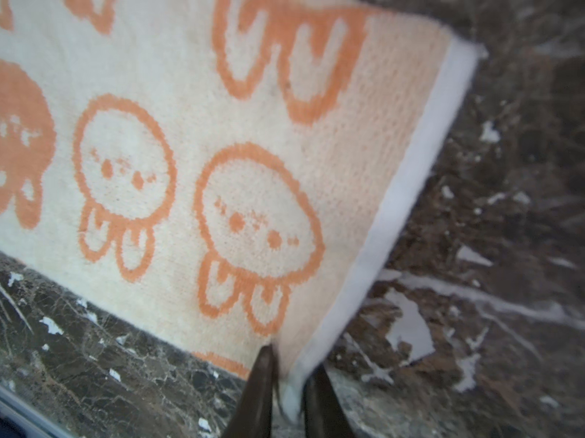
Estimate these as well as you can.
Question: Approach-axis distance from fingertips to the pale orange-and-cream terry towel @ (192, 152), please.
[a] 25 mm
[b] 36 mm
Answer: a

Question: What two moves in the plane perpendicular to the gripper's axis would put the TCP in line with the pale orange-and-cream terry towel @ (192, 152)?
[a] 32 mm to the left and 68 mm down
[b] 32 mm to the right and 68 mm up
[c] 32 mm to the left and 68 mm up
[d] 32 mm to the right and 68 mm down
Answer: c

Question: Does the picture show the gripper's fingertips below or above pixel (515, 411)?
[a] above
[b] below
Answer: a

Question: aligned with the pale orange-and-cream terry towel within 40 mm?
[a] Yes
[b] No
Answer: b

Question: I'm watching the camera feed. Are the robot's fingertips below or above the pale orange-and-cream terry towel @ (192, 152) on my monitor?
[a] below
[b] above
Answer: a

